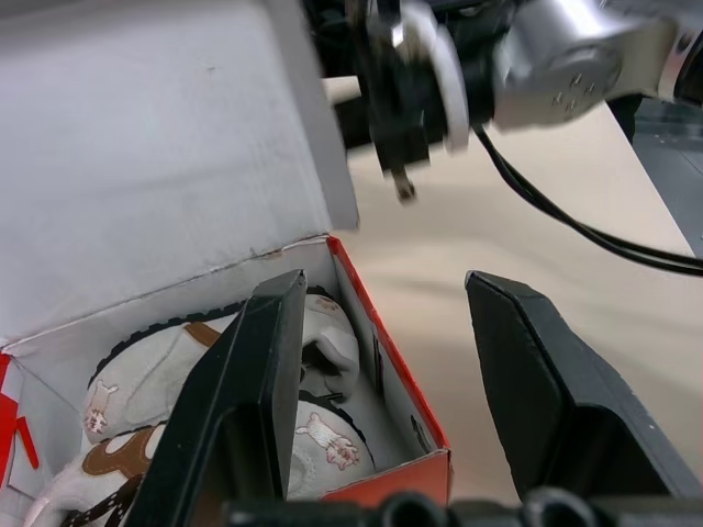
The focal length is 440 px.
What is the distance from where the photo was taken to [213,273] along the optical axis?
246mm

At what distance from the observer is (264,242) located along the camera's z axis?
245mm

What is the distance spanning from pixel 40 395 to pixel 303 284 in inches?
8.44

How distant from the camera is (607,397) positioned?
0.062 m

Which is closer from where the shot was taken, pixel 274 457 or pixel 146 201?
pixel 274 457

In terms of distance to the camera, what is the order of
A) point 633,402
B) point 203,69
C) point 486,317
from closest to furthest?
point 633,402 < point 486,317 < point 203,69

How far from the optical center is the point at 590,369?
6.5 centimetres

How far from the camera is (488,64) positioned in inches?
8.01

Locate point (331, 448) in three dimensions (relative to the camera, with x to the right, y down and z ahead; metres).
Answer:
(-0.009, 0.082, 0.193)

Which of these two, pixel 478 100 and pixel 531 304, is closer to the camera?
pixel 531 304

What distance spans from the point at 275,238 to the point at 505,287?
0.587 ft

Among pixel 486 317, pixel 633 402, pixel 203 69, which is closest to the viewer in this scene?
pixel 633 402

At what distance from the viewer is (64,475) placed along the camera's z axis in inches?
7.11

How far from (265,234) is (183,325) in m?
0.066

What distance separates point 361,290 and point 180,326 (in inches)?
3.90

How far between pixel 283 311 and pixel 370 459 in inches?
5.95

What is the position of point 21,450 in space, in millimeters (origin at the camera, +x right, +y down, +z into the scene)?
(-159, 90, 207)

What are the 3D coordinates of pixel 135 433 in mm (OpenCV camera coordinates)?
(-97, 75, 193)

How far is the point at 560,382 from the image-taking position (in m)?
0.063

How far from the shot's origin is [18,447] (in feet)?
0.677

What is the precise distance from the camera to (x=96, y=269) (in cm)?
22.1

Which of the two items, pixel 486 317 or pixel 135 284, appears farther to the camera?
pixel 135 284

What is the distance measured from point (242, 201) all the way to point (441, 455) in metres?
0.151
